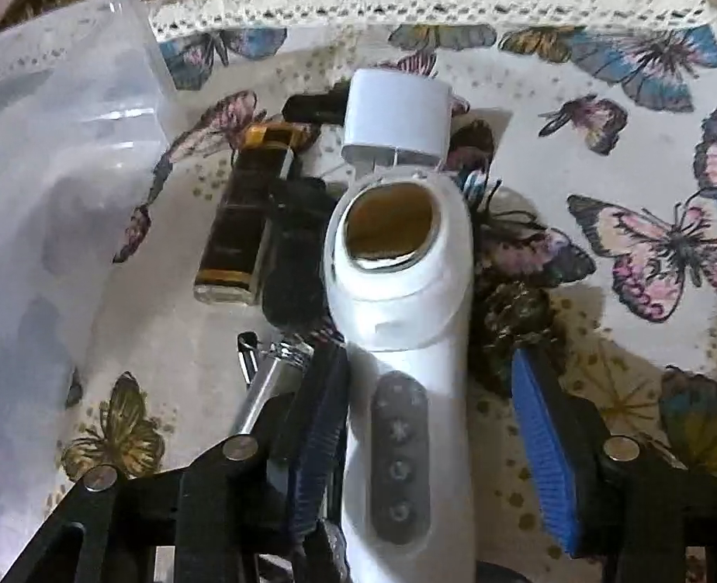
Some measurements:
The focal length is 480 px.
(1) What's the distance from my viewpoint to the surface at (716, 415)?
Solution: 11.3 centimeters
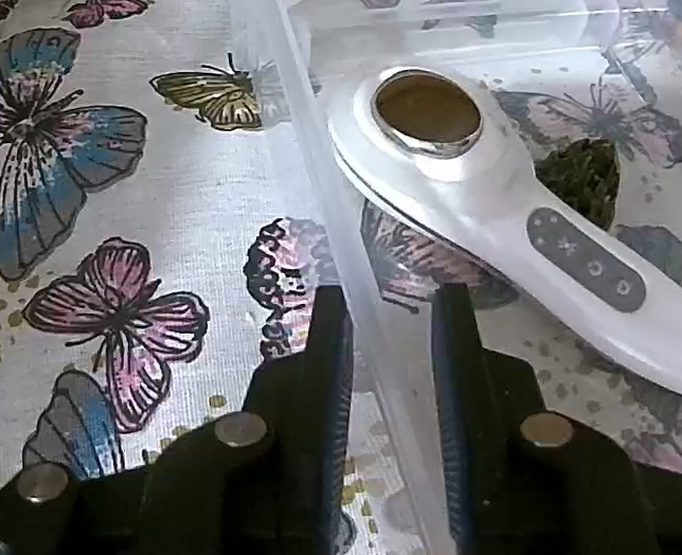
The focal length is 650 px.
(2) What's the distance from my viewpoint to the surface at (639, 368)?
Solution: 17.4 centimeters
